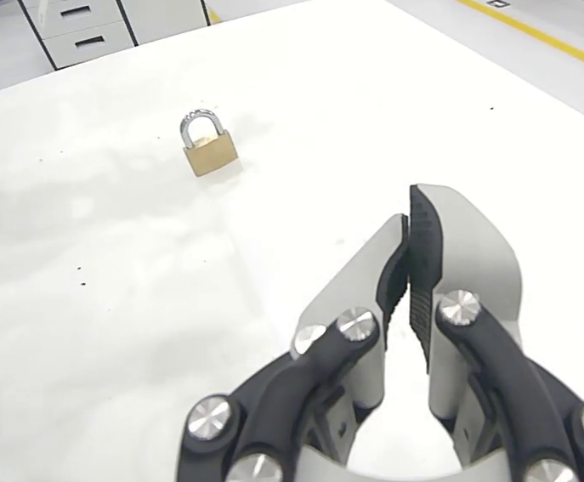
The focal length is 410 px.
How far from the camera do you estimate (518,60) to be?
1.737 meters

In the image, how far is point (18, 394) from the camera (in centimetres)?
32.1

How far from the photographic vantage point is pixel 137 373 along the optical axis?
30.9 centimetres

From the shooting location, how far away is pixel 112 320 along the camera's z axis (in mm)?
343

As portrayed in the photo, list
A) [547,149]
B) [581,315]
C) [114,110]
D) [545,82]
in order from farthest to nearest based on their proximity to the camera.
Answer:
1. [545,82]
2. [114,110]
3. [547,149]
4. [581,315]

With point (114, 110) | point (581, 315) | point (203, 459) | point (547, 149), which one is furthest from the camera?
point (114, 110)

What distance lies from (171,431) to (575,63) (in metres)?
2.210

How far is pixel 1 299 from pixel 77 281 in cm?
6.6

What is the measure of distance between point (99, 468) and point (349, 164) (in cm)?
30.5

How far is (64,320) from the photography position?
35.3cm

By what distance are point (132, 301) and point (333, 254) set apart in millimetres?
163

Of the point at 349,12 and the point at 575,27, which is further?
the point at 575,27

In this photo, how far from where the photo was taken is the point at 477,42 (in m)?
1.915

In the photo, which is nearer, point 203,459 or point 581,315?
point 203,459

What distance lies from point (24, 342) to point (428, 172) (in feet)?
1.188

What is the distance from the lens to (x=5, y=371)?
0.335 meters

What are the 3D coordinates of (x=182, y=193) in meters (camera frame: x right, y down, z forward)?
(-0.106, -0.049, 0.422)

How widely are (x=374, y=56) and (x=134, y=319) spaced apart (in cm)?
43.2

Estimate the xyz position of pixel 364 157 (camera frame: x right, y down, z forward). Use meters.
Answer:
(0.072, -0.087, 0.404)

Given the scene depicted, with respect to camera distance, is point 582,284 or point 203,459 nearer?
point 203,459

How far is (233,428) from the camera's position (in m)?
0.075

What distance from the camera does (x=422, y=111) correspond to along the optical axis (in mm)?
435

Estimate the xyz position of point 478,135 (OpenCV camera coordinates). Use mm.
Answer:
(194, -113, 394)
